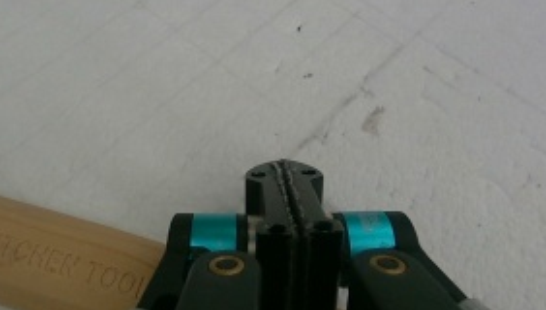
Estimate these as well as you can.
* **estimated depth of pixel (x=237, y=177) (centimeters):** 12
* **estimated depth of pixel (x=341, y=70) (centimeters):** 14
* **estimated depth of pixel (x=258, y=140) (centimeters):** 12
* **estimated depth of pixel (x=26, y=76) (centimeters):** 13
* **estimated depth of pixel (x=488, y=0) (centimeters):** 16
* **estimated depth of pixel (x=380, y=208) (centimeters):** 12
